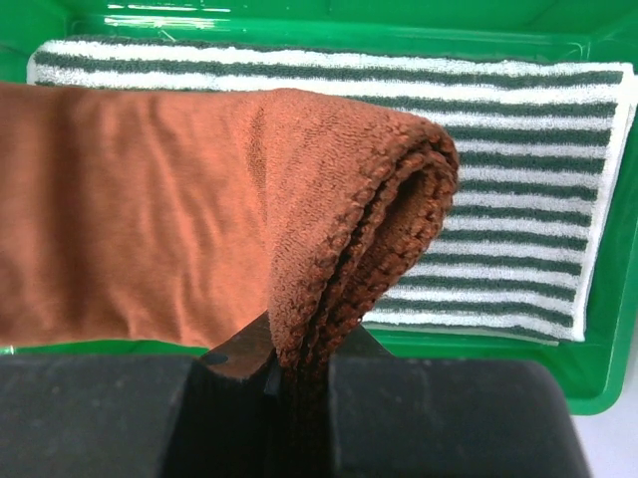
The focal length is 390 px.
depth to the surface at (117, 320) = 8 inches
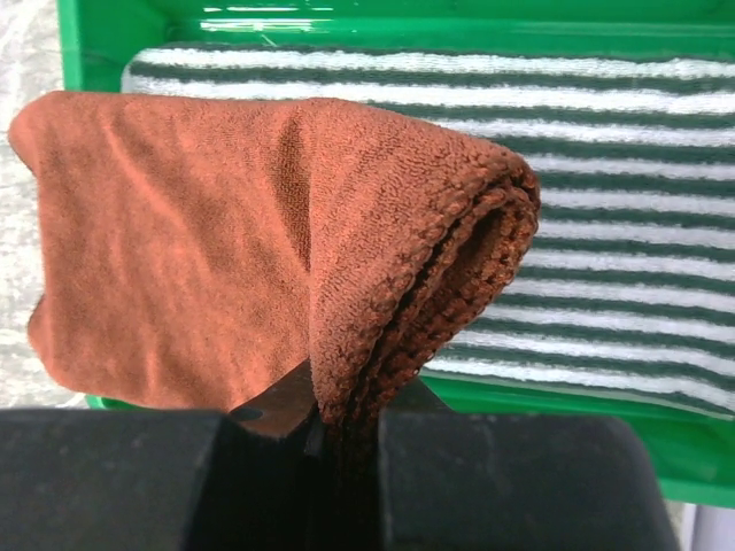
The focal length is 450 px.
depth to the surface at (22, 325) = 13 inches
